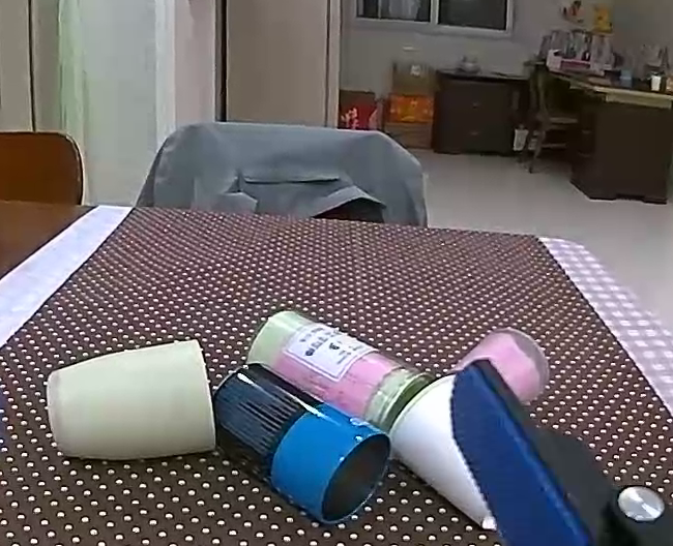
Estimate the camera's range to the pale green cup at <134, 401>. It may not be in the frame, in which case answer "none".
Its depth is about 0.384 metres.
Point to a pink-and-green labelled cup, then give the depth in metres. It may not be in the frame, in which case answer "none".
<335, 358>, 0.446 metres
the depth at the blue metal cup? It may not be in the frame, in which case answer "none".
It's roughly 0.360 metres from the lens.
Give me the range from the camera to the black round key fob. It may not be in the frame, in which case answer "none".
none
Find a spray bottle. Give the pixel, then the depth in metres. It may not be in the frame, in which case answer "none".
none
